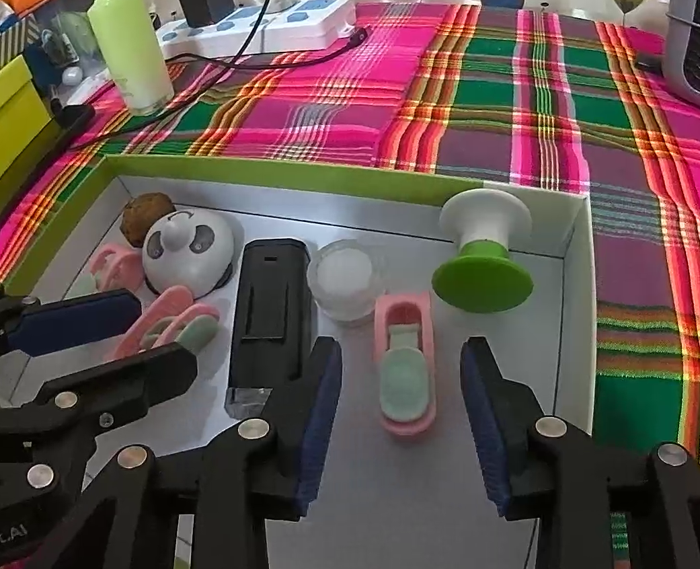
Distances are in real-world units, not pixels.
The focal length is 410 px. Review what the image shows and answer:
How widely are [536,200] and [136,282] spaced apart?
0.175 meters

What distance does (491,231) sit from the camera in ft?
0.429

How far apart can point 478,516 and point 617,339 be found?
0.079m

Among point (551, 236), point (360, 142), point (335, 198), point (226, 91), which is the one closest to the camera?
point (551, 236)

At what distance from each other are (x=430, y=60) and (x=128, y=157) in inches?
8.38

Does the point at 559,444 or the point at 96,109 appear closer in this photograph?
the point at 559,444

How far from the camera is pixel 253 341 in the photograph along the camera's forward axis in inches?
5.11

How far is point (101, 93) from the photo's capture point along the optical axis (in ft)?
1.208

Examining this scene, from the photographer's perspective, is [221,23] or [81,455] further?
[221,23]

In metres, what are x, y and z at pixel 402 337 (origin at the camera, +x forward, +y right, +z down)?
(0.124, 0.016, 0.016)

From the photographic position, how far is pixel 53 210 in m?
0.246

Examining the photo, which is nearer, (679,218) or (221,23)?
(679,218)

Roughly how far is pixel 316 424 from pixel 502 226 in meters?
0.089

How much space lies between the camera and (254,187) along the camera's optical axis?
174 mm

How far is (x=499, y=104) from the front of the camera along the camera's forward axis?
0.217 m

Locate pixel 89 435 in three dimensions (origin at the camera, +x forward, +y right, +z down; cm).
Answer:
(9.1, -7.1, 4.2)

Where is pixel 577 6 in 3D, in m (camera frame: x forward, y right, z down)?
(0.308, 0.230, -0.286)

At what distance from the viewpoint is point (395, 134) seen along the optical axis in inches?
8.20

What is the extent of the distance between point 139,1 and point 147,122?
10.0cm

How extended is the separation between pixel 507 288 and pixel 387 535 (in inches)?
3.41

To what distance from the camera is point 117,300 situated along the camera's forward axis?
0.485ft

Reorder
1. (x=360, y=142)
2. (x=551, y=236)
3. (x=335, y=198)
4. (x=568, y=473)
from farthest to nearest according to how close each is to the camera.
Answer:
(x=360, y=142) → (x=335, y=198) → (x=551, y=236) → (x=568, y=473)

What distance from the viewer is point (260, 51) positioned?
0.317m
